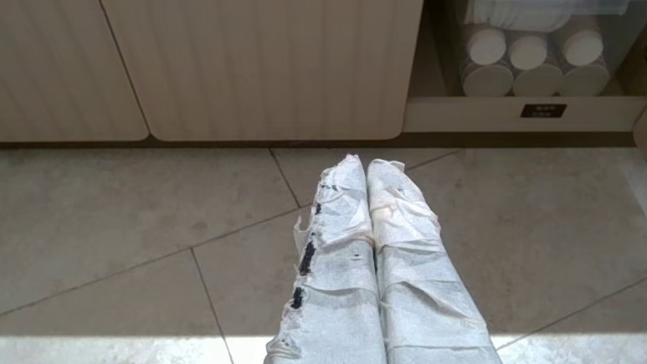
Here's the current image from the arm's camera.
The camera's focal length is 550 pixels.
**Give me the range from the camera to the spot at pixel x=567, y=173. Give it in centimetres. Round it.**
Approx. 96 cm.

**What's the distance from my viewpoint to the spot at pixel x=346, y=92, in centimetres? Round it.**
Approx. 85 cm.

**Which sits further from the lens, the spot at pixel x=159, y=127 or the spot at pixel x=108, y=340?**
The spot at pixel x=159, y=127.

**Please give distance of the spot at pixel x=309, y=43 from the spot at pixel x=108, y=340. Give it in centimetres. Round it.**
Approx. 51 cm.

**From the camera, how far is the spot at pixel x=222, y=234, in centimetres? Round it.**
Approx. 88 cm.

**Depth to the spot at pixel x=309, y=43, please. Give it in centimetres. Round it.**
Approx. 78 cm.

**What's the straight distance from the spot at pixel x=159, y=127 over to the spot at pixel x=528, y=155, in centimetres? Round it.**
Approx. 65 cm.

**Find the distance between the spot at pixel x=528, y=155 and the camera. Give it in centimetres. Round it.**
Approx. 99 cm.

